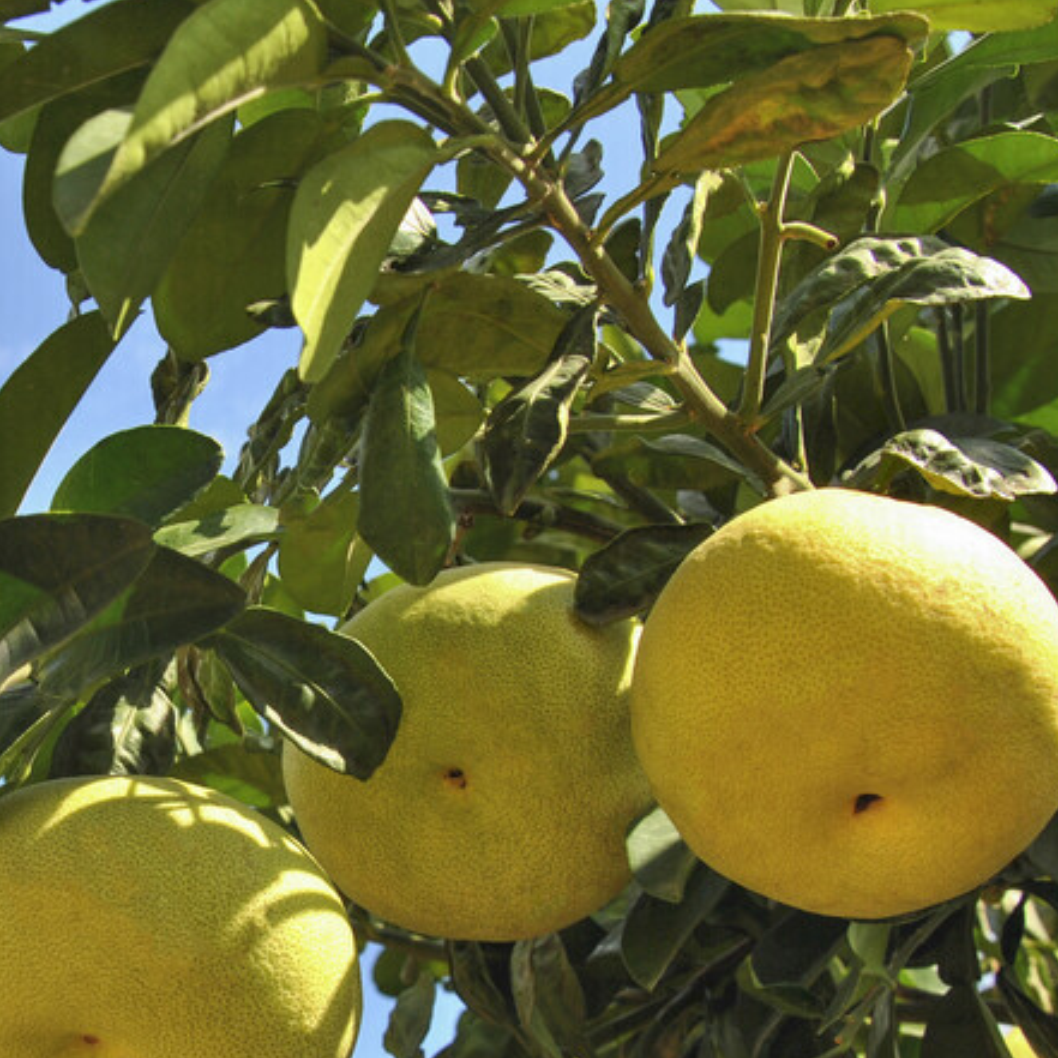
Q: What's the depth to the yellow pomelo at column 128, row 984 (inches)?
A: 28.2
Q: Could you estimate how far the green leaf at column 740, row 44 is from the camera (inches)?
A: 28.5
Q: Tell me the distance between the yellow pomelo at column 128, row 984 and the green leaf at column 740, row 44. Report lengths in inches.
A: 13.8
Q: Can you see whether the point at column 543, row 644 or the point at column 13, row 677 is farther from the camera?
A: point at column 543, row 644
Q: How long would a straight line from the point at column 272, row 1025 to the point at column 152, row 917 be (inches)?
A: 2.1
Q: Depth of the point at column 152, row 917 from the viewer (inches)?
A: 28.3
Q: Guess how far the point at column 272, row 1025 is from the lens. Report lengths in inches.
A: 28.8
